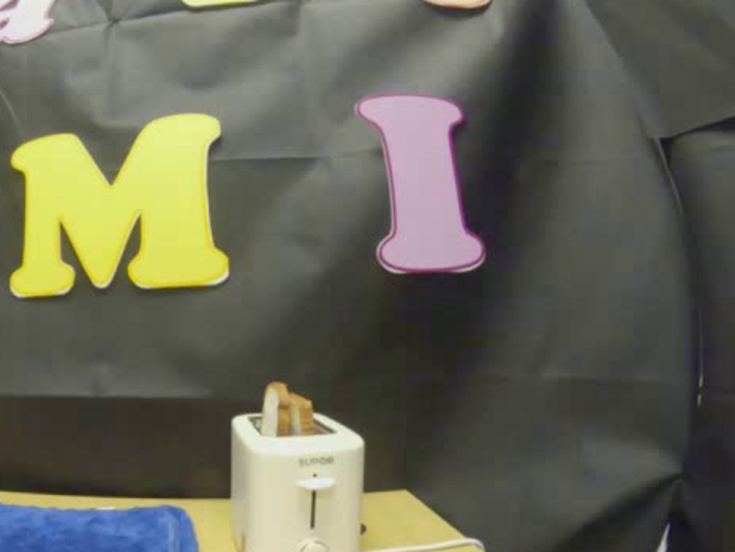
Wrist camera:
Okay, the spot at <56, 344> versus the spot at <135, 527>: which one's closer to the camera? Use a full sentence.
=> Of the spot at <56, 344> and the spot at <135, 527>, the one in front from the camera's view is the spot at <135, 527>.
Give me the range from the camera to the spot at <51, 473>. [centimeters] A rough figure will do. Use a full sentence.
=> Relative to the camera, the spot at <51, 473> sits at a depth of 60 cm.
Where along the depth axis is the spot at <392, 313>, counting from the camera in centimeters? A rough figure will do. Use a full sentence.
=> Along the camera's viewing axis, the spot at <392, 313> is 71 cm out.
How far is the spot at <449, 244> from me, looking through this camera in centimeters? A rough figure will do. Use a full sentence.
=> The photo places the spot at <449, 244> at a depth of 71 cm.
please estimate depth for the spot at <546, 304>
[centimeters] A rough figure will do. Use a full sentence.
=> The distance from the camera to the spot at <546, 304> is 72 cm.
What is the distance between the camera and the spot at <320, 120> in centimeters? A rough figure will do. Use a full sentence.
=> The depth at the spot at <320, 120> is 78 cm.
Measure how far the spot at <135, 527> and the spot at <56, 344> are from each other. [centimeters] A rough figure will do. Use a full sentence.
=> distance from the spot at <135, 527> to the spot at <56, 344> is roughly 35 cm
